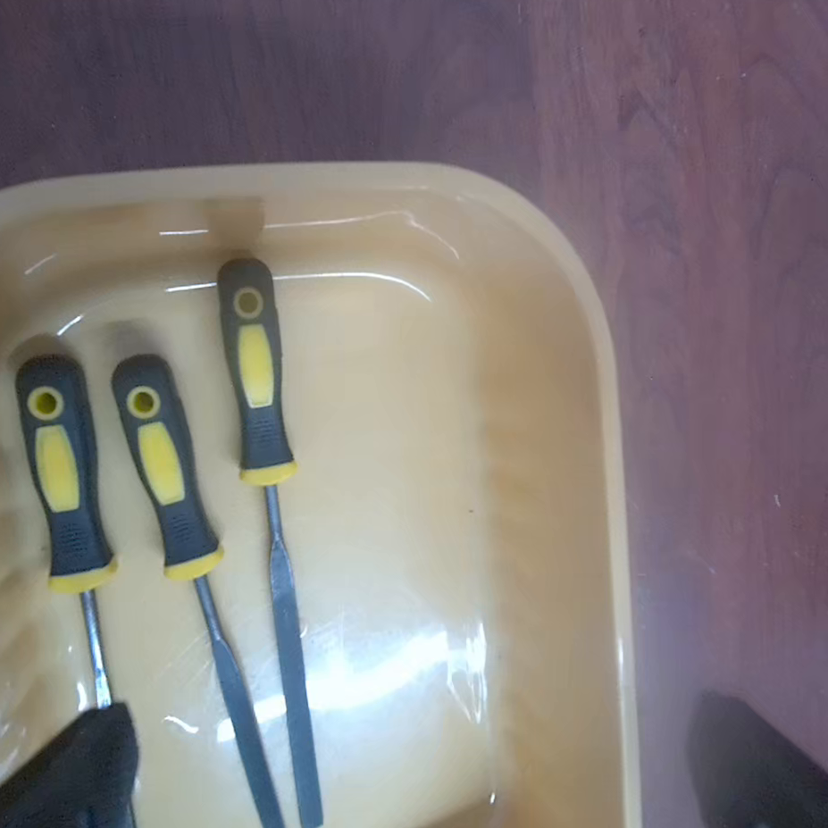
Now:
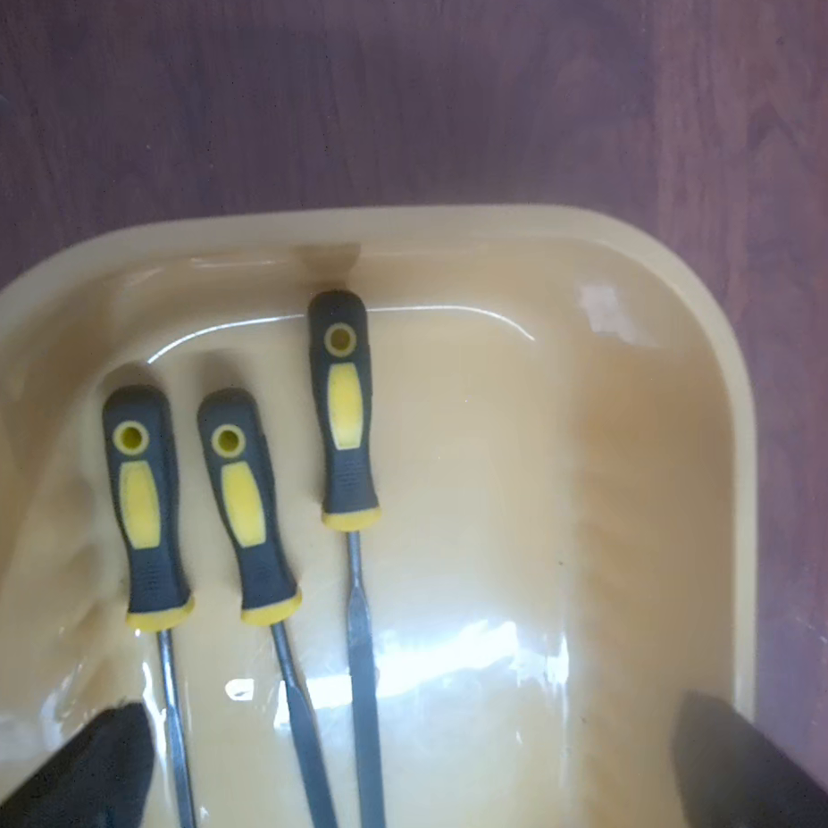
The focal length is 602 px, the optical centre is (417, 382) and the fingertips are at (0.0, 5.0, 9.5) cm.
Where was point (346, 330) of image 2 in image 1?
[253, 294]
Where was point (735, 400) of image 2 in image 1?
[597, 342]
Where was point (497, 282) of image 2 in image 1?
[395, 247]
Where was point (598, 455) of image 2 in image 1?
[497, 407]
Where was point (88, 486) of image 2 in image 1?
[4, 454]
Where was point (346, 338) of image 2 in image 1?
[253, 301]
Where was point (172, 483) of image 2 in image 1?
[90, 448]
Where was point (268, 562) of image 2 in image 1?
[188, 518]
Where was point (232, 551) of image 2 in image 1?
[153, 511]
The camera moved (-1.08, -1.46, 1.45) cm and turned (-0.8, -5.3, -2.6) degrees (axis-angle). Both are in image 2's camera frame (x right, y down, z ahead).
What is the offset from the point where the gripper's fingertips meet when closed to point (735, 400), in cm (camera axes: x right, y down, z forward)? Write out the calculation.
Match in image 1: (597, 342)
Lens distortion: small
Corrected for the turn = (597, 342) rotated by (0.8, 5.3, 2.6) degrees = (662, 342)
Shift in x = 662 − 735 = -73 px
Pixels from centre = 662 − 417 = 245 px
Depth = (focal length × move right − pixels from centre × move ahead) ÷ shift = (602 × (-1.08) − 245 × 1.45) ÷ (-73) = (-650.16 − 355.25) ÷ (-73) = -1005.41 ÷ (-73) = 13.8 cm
Right of the camera = (x − centre x) × depth ÷ focal length = (735 − 417) × 13.8 ÷ 602 = 7.3 cm
Down from the camera = (y − centre y) × depth ÷ focal length = (400 − 382) × 13.8 ÷ 602 = 0.4 cm
Offset = (right, down, depth) − fingertips = (7.3, 0.4, 13.8) − (0.0, 5.0, 9.5) = (7.3, -4.6, 4.3) cm
Between the fingers? no
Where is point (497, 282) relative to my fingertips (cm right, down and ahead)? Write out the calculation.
Match in image 1: (395, 247)
Lens distortion: small, but non-square pixels can throw off triangulation
Depth by eye ≈ 17.7 cm
Right of the camera = (x − centre x) × depth ÷ focal length = (497 − 417) × 17.7 ÷ 602 = 2.4 cm
Down from the camera = (y − centre y) × depth ÷ focal length = (282 − 382) × 17.7 ÷ 602 = -2.9 cm
Offset = (right, down, depth) − fingertips = (2.4, -2.9, 17.7) − (0.0, 5.0, 9.5) = (2.4, -7.9, 8.2) cm
Between the fingers? no
